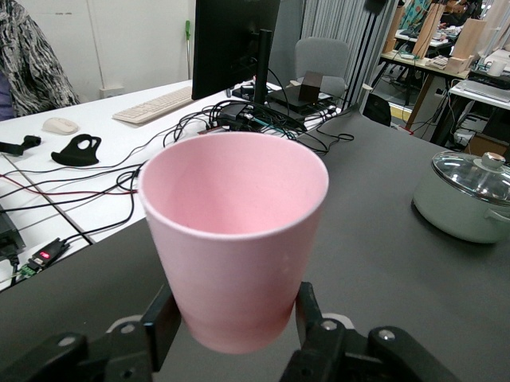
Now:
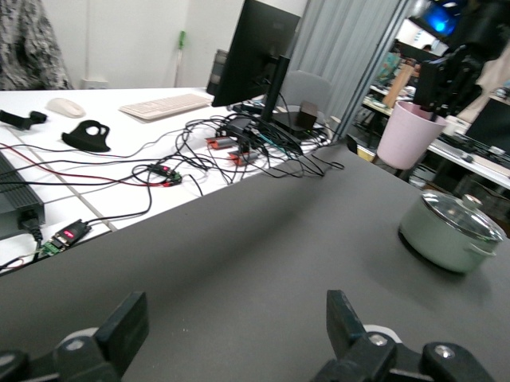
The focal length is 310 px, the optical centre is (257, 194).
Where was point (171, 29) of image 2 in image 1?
[176, 20]
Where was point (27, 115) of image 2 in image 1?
[22, 141]
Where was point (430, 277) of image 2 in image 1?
[447, 253]
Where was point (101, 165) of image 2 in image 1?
[88, 178]
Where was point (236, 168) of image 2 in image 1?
hidden
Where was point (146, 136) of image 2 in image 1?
[136, 141]
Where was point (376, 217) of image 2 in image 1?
[386, 190]
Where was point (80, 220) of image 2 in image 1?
[57, 239]
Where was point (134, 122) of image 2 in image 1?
[126, 128]
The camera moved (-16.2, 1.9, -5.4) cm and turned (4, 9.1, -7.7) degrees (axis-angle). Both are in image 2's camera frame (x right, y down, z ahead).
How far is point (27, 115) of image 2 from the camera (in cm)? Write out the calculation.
In image 1: (22, 141)
Lens distortion: small
With the camera's turn undone = (22, 141) rotated by (-4, -9.1, 7.7) degrees = (-53, 118)
Parallax in x = -53 - 27 = -80 px
Pixels from centre = -53 - 257 = -310 px
Depth = (focal length * move right - pixels from centre * move ahead) / parallax = (310 * (-16.2) - (-310) * (-5.4)) / (-80) = (-5022 - 1674) / (-80) = -6696 / (-80) = 83.7 cm
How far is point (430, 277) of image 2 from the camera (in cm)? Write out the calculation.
In image 1: (447, 253)
Lens distortion: small
With the camera's turn undone = (447, 253) rotated by (-4, -9.1, 7.7) degrees = (377, 291)
Parallax in x = 377 - 430 = -53 px
Pixels from centre = 377 - 257 = 120 px
Depth = (focal length * move right - pixels from centre * move ahead) / parallax = (310 * (-16.2) - 120 * (-5.4)) / (-53) = (-5022 - (-648)) / (-53) = -4374 / (-53) = 82.5 cm
